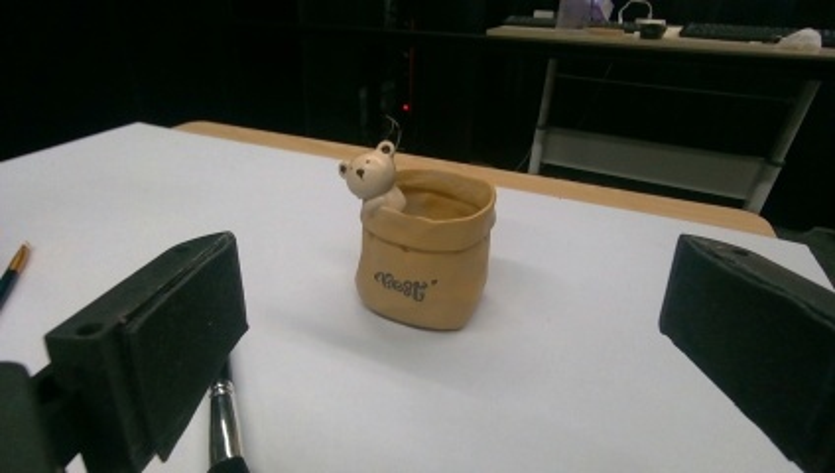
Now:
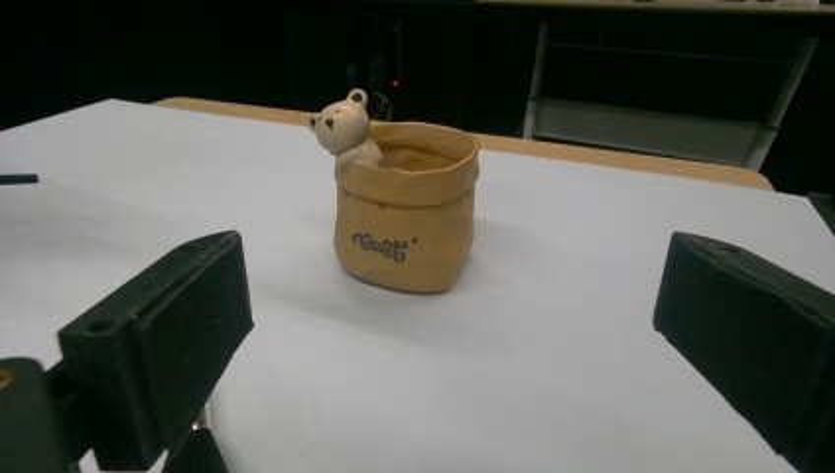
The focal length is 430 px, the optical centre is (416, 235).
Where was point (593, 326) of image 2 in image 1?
[600, 368]
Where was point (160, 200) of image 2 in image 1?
[187, 227]
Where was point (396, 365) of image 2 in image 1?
[415, 400]
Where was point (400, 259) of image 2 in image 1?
[420, 298]
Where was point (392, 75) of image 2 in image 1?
[403, 100]
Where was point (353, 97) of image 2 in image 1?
[382, 149]
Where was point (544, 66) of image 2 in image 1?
[552, 96]
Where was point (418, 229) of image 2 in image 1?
[437, 272]
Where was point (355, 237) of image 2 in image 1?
[377, 276]
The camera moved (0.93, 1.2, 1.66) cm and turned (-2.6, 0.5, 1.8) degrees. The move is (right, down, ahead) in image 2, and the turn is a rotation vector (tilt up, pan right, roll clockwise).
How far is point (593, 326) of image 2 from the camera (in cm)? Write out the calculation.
Match in image 1: (600, 368)
Lens distortion: small
Without the rotation = (600, 368) rotated by (2.6, -0.5, -1.8) degrees = (597, 341)
Parallax in y = 341 - 326 = 15 px
Pixels from centre = 341 - 235 = 106 px
Depth = (focal length · move down - pixels from centre · move ahead) / parallax = (430 · 1.2 - 106 · 1.66) / 15 = (516 - 175.96) / 15 = 340.04 / 15 = 22.7 cm
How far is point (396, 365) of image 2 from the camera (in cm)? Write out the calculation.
Match in image 1: (415, 400)
Lens distortion: small
Without the rotation = (415, 400) rotated by (2.6, -0.5, -1.8) degrees = (416, 378)
Parallax in x = 416 - 396 = 20 px
Pixels from centre = 416 - 416 = 0 px
Depth = (focal length · move right - pixels from centre · move ahead) / parallax = (430 · 0.93 - 0 · 1.66) / 20 = (399.9 - 0) / 20 = 399.9 / 20 = 20.0 cm
